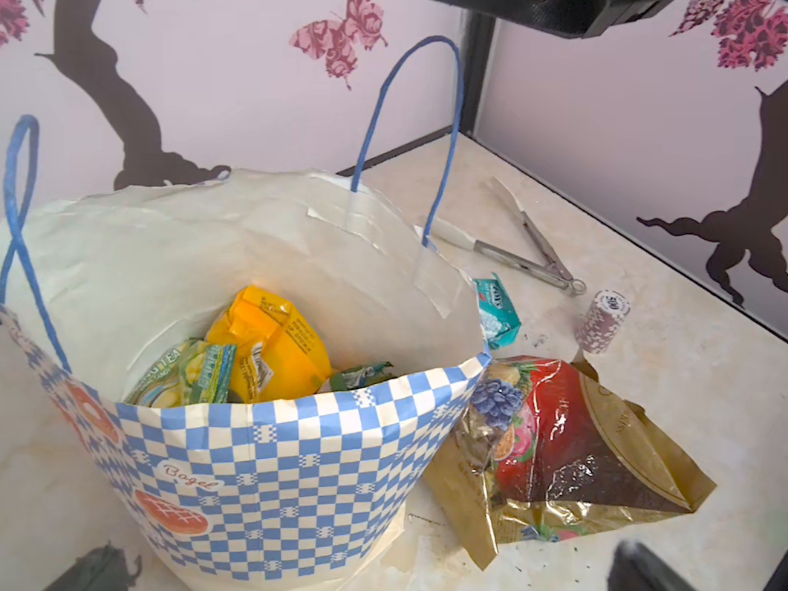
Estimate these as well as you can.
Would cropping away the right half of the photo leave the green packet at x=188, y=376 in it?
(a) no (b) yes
b
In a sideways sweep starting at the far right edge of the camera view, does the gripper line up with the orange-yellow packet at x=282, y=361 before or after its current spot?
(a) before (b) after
b
